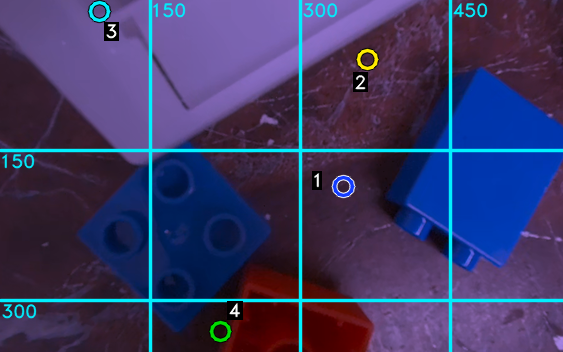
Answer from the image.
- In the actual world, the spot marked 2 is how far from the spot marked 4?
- 83 millimeters
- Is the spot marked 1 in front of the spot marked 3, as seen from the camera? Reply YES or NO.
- NO
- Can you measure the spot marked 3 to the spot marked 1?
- 77 millimeters
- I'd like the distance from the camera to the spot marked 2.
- 121 millimeters
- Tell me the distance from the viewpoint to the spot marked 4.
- 121 millimeters
